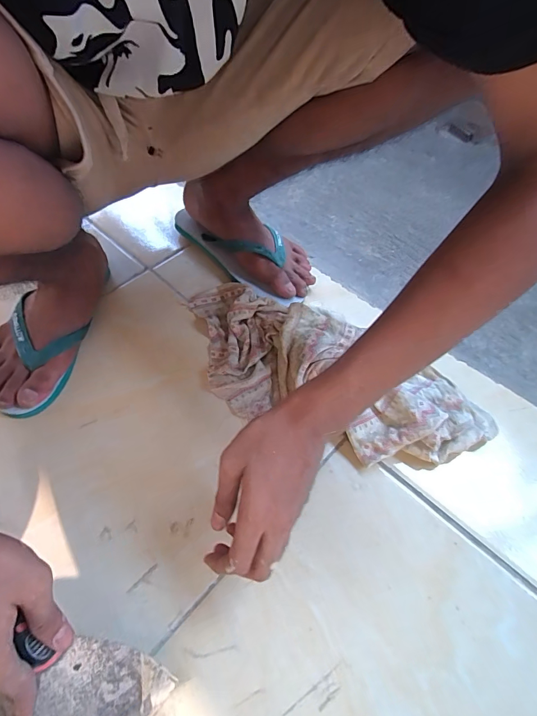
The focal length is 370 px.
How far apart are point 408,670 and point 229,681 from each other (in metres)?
0.16

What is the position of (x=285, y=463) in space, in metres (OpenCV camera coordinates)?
(0.013, 0.082, 0.289)

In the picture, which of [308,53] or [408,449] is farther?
[408,449]

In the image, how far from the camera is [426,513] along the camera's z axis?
1.344 ft

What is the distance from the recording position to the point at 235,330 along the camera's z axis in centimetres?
52.2

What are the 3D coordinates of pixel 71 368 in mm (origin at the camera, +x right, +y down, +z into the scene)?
(-261, 15, 493)

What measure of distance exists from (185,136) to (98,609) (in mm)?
473

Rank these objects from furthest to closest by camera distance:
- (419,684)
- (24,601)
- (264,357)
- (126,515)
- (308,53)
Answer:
(264,357), (126,515), (419,684), (308,53), (24,601)

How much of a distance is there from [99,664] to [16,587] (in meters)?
0.11

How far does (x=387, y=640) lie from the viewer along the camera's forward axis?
1.127 feet

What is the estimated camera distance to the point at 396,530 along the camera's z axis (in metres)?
0.40

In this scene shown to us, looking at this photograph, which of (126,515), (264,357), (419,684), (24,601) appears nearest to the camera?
(24,601)

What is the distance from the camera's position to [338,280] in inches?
23.60

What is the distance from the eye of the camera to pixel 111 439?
17.36 inches

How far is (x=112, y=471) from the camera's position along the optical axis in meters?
0.42

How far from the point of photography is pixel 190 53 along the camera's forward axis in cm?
24.2

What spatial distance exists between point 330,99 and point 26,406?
1.504ft

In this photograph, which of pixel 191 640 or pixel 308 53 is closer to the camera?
pixel 308 53

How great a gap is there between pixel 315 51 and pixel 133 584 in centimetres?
49.3

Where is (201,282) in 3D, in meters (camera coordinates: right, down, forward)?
(-0.103, -0.116, 0.577)

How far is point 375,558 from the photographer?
1.259 feet

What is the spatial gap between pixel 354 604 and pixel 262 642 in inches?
3.67

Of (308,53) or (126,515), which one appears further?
(126,515)
